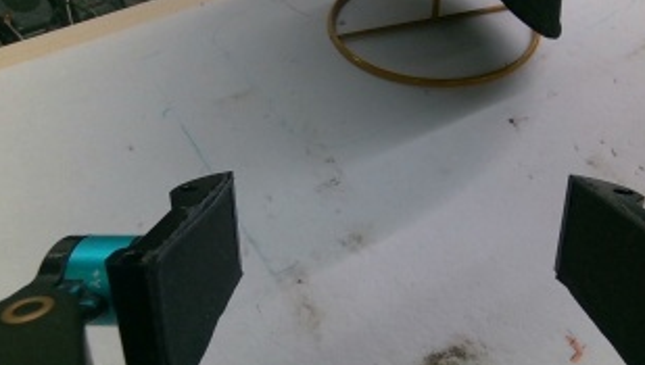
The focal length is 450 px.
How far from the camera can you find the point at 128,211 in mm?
252

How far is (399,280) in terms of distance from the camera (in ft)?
0.695

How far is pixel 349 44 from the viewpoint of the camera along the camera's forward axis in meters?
0.333

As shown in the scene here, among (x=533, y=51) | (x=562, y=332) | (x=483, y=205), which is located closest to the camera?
(x=562, y=332)

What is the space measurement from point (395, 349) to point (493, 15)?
27.3cm

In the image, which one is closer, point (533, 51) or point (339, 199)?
point (339, 199)

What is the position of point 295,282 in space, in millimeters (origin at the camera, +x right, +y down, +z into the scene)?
(-12, 47, 216)

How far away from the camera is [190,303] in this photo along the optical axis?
0.080m

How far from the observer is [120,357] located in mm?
201

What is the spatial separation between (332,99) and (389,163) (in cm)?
6.6

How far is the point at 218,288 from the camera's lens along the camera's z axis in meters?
0.092

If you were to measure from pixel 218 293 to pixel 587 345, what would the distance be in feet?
0.555

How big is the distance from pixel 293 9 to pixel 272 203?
196 millimetres

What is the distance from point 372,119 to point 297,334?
0.140 metres

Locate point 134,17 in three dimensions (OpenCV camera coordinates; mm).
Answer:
(-156, -138, 388)

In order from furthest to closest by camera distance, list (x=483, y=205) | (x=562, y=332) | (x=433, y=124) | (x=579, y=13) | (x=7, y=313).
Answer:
1. (x=579, y=13)
2. (x=433, y=124)
3. (x=483, y=205)
4. (x=562, y=332)
5. (x=7, y=313)

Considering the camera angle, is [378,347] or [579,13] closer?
[378,347]

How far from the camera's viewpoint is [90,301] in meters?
0.075

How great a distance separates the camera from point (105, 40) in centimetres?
36.3

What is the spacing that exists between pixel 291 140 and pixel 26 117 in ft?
0.591

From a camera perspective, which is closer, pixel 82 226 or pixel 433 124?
pixel 82 226

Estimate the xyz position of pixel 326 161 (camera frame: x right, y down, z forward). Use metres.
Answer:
(0.003, -0.012, 0.263)

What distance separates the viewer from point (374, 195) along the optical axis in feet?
0.803
